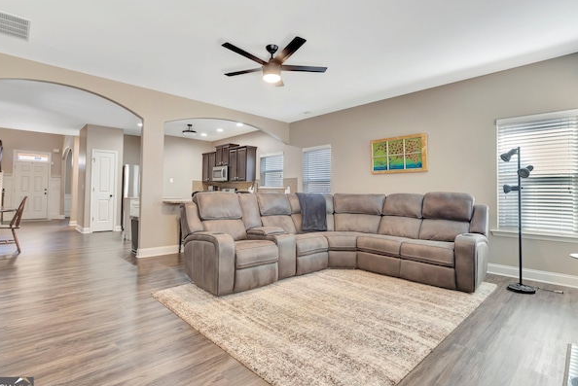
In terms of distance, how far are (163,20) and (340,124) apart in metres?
3.79

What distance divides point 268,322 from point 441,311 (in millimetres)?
1600

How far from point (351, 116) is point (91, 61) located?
4292 millimetres

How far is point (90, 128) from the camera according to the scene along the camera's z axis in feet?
23.4

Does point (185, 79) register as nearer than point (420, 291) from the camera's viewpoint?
No

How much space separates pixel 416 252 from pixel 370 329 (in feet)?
5.02

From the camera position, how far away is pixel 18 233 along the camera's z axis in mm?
6677

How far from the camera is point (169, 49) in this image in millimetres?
3271

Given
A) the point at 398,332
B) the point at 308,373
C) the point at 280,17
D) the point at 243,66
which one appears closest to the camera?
the point at 308,373

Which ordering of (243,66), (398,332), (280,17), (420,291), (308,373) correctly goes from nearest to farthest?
(308,373) < (398,332) < (280,17) < (420,291) < (243,66)

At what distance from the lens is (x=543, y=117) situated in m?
3.53

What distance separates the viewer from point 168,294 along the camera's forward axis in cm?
291

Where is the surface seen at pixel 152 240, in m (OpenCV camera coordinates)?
(-2.28, 0.79, 4.63)

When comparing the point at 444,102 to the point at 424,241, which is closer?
the point at 424,241

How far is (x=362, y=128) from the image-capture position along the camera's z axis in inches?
212

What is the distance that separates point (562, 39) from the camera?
3.09 meters

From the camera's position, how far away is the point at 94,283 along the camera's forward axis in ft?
10.5

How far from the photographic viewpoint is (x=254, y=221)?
3.96m

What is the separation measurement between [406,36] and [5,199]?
39.8ft

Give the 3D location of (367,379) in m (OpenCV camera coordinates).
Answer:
(0.45, 1.07, 1.63)

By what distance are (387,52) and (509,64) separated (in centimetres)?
172

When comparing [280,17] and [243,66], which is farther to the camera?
[243,66]

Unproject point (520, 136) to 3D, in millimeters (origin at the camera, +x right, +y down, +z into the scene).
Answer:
(3047, -746, 3751)
